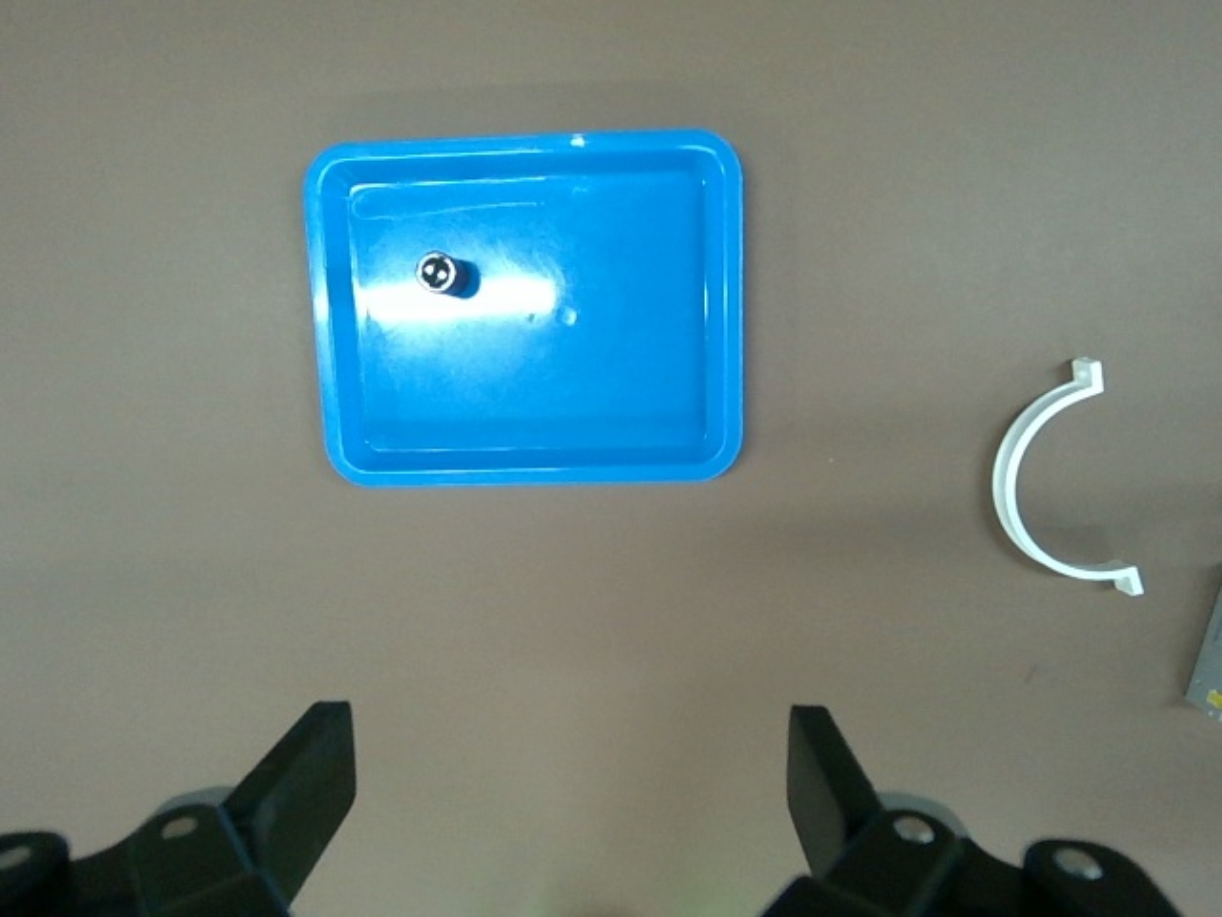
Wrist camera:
> What's the camera depth reading for the blue tray?
[A] 60.2 centimeters
[B] 39.3 centimeters
[C] 140.7 centimeters
[D] 92.0 centimeters
[A]
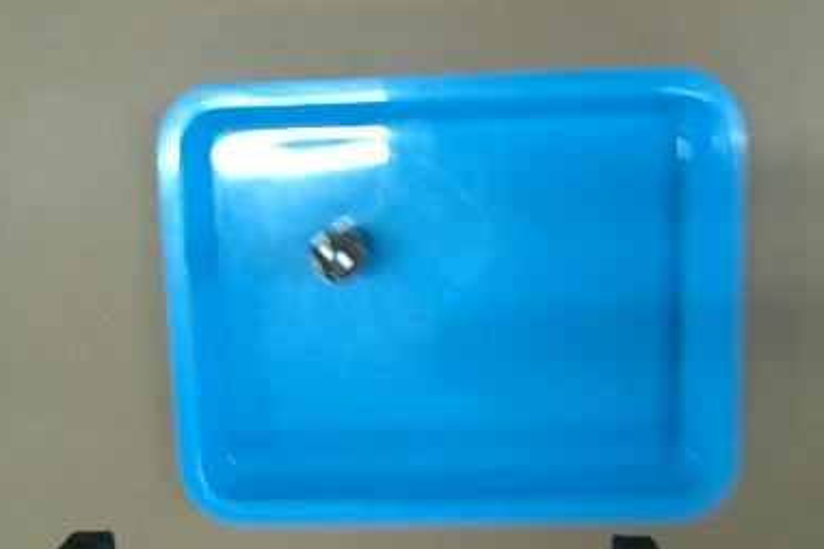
> What's the camera depth reading for the blue tray?
[A] 51.6 centimeters
[B] 104.6 centimeters
[A]
